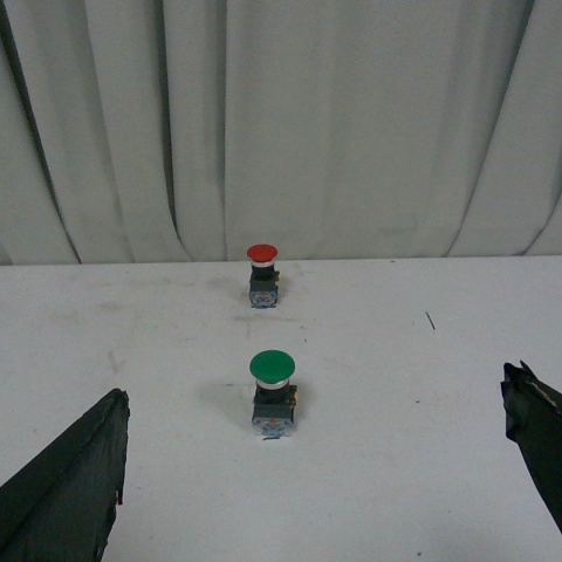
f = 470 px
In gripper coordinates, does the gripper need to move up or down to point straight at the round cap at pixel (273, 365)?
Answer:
down
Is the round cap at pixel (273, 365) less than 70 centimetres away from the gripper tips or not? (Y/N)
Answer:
Y
